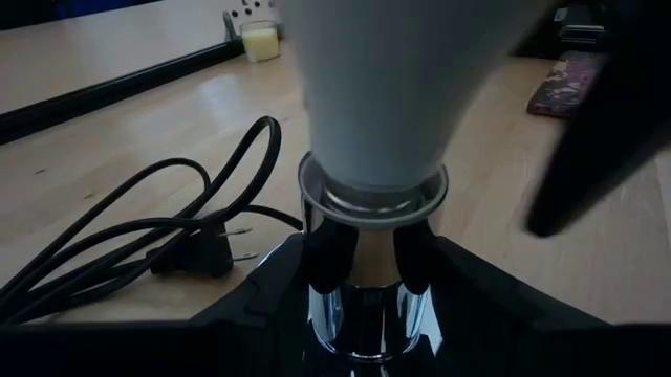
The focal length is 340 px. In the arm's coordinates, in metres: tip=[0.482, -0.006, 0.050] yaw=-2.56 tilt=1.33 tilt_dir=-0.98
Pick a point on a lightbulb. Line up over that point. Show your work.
Lightbulb: pixel (372, 94)
Where the gripper would land: (364, 343)
Gap right in the picture ≈ -0.003 m
Gap up in the picture ≈ -0.017 m, ignoring height (the point only appears above the landing spot because of the viewpoint)
Picture right, in the arm's axes = (cos(yaw), sin(yaw)) = (cos(-2.56), sin(-2.56)) = (-0.836, -0.549)
Picture up, in the arm's axes = (-sin(yaw), cos(yaw)) = (0.549, -0.836)
Move = gap right × picture right + gap up × picture up = -0.003 × (-0.836, -0.549) + (-0.017) × (0.549, -0.836) = (-0.007, 0.016) m
New position = tip + move = (0.482, -0.006) + (-0.007, 0.016) = (0.475, 0.010) m
Distance to move = √((-0.007)² + 0.016²) = 0.017 m
Lined up before the move (within 0.02 m)? 0.017 < 0.02, so yes
